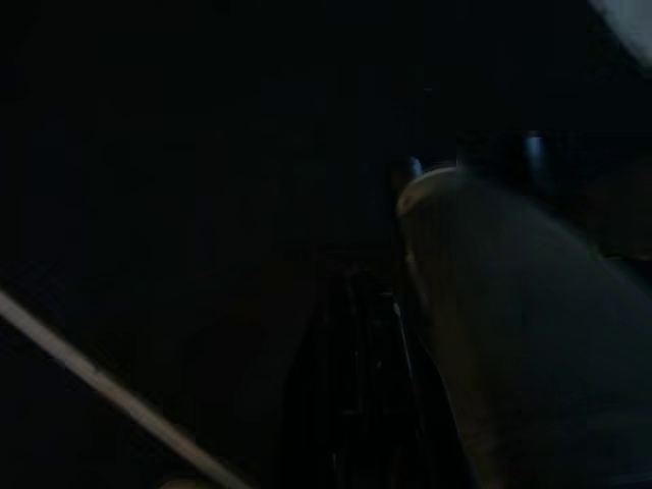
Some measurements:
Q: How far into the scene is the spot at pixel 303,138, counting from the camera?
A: about 53.8 cm
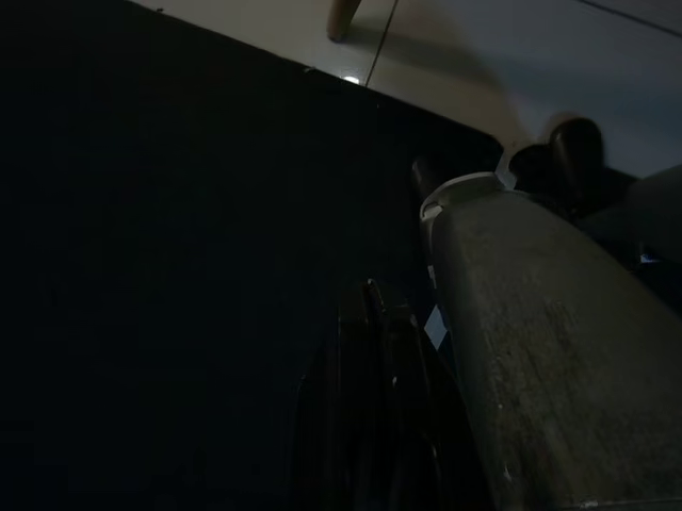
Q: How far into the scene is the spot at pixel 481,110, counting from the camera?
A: about 60.3 cm
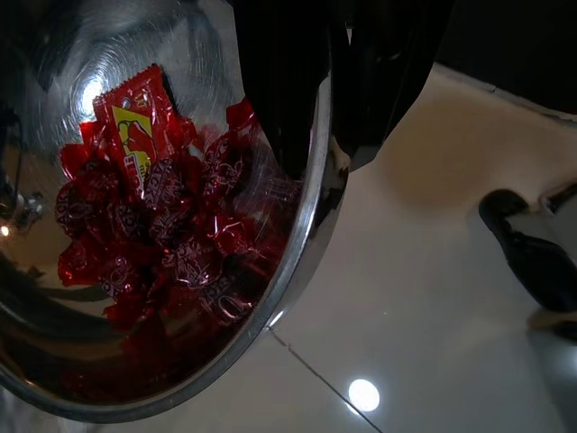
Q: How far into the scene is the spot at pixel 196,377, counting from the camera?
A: about 8.3 cm
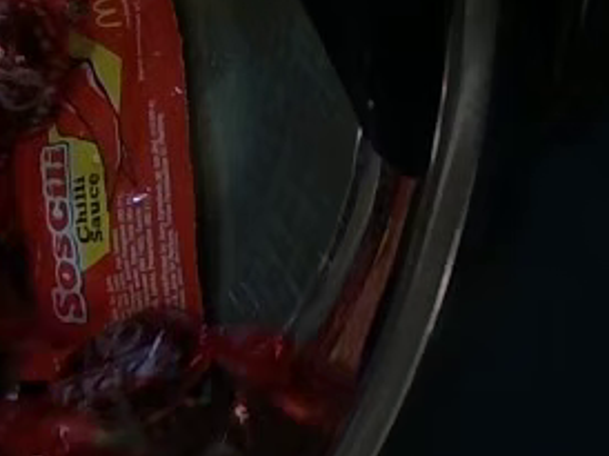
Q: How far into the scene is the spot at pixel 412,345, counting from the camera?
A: about 7.6 cm
